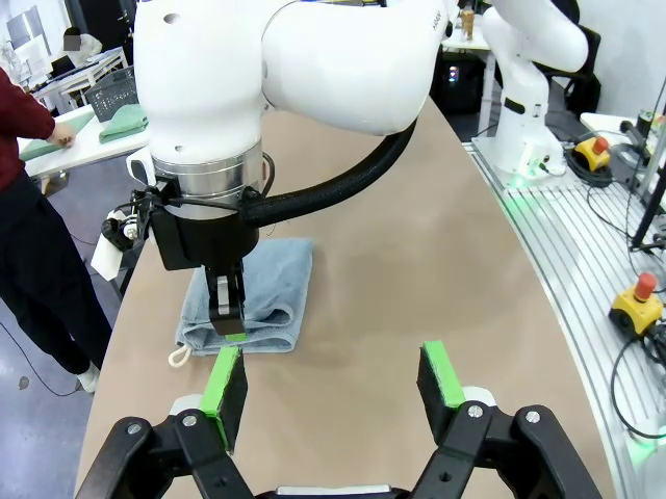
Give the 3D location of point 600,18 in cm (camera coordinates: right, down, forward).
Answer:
(205.2, -181.7, 191.7)

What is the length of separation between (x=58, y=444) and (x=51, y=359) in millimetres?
483

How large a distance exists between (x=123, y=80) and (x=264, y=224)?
3.724 feet

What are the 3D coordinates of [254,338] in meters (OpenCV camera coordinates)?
(-0.093, 0.098, 0.438)

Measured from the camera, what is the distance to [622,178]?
810 mm

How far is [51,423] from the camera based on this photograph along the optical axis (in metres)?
1.222

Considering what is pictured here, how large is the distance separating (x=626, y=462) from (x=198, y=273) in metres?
0.708

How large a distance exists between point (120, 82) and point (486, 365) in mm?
1290

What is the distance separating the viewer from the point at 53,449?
1.135 m

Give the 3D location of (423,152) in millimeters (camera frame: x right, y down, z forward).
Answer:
(178, -203, 706)

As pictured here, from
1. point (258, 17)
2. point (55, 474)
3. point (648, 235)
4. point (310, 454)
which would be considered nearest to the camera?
point (258, 17)

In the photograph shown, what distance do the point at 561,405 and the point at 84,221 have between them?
2.743 metres

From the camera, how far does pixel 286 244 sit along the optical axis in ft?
1.821

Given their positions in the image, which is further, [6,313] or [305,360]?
[6,313]

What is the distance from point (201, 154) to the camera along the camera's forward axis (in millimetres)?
241

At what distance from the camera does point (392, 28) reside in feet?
0.672

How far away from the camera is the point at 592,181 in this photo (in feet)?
2.669

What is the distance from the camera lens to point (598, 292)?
596mm

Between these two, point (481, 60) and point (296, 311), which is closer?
point (296, 311)

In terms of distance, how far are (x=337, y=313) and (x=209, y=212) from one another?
23.7 centimetres

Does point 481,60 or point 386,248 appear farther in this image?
point 481,60

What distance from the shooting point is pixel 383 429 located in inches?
13.94

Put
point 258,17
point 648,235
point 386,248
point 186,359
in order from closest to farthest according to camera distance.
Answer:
point 258,17, point 186,359, point 386,248, point 648,235
